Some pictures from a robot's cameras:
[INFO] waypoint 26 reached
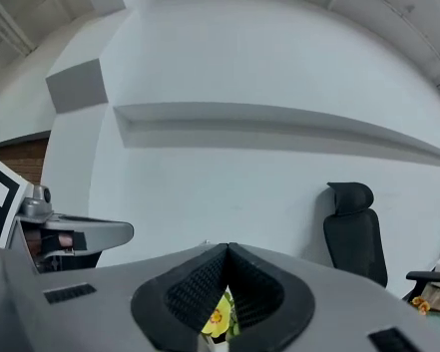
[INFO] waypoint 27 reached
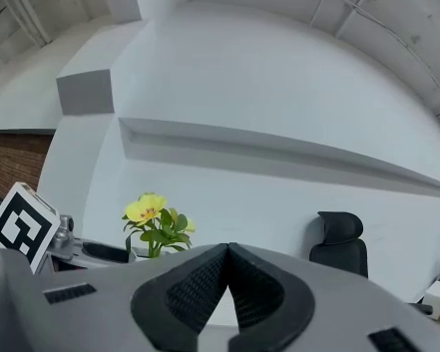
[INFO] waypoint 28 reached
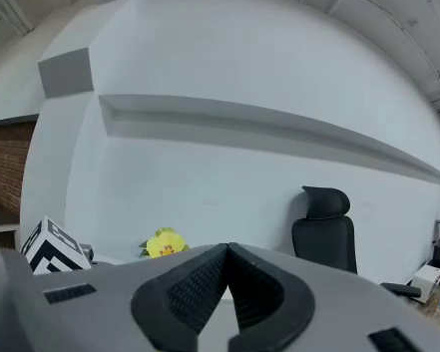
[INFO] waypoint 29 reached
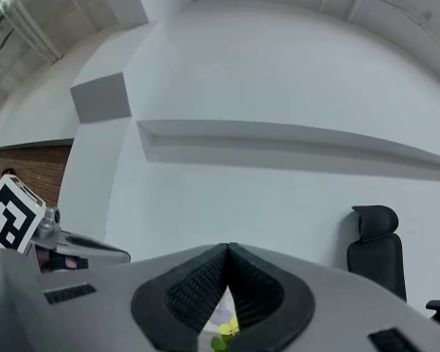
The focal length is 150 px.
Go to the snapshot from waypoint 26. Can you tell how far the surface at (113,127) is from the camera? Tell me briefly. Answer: It's 61.5 centimetres away.
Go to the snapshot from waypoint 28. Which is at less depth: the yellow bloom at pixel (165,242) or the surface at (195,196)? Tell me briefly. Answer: The yellow bloom at pixel (165,242) is nearer the lens.
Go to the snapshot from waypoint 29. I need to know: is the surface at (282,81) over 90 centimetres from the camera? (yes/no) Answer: No.
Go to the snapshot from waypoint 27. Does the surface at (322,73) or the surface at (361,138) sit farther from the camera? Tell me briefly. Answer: The surface at (322,73), by depth.
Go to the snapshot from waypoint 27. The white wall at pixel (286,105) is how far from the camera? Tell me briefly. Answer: The depth is 69.2 centimetres.
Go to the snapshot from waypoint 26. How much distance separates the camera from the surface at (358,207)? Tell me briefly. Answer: Somewhere near 58.7 centimetres.
